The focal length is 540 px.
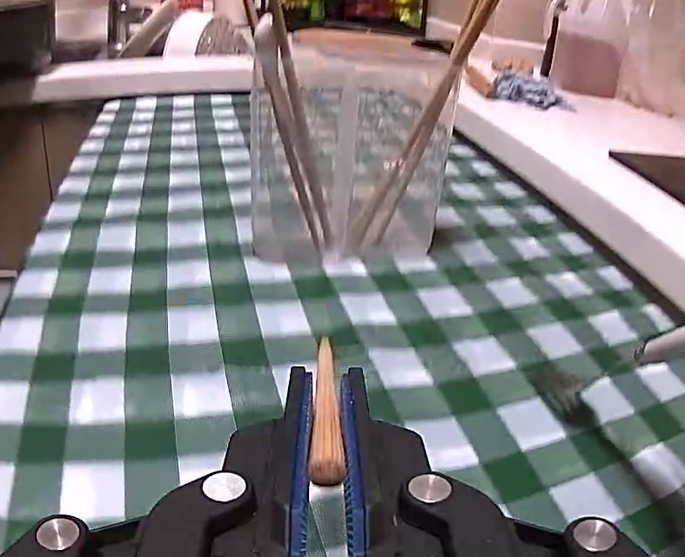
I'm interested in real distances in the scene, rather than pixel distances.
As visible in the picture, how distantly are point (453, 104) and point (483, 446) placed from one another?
0.770ft

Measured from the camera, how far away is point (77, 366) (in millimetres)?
280

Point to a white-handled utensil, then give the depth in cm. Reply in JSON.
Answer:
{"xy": [676, 342], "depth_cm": 19.3}

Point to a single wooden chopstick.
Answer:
[325, 423]

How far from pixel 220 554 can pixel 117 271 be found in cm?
33.4

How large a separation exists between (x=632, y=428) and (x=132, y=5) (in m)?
1.20

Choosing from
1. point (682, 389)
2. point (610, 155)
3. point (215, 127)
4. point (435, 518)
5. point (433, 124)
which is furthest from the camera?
point (215, 127)

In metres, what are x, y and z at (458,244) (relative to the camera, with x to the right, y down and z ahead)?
(0.098, -0.028, 0.445)

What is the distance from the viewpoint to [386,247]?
1.352 ft

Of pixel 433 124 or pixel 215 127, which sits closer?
pixel 433 124

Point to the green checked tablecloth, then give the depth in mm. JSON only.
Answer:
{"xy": [154, 345], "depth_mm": 306}

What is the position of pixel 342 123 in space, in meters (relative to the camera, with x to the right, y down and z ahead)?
(0.000, -0.104, 0.350)

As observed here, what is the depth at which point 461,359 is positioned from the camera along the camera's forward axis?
0.32 meters

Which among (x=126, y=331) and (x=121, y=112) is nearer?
(x=126, y=331)

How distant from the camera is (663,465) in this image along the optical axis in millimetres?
250

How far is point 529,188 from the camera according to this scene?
57.1 centimetres

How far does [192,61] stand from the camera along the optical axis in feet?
2.61

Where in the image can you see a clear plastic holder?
[350,153]

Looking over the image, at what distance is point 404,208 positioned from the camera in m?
0.40

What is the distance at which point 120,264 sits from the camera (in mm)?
374

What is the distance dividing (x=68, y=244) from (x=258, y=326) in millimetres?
184
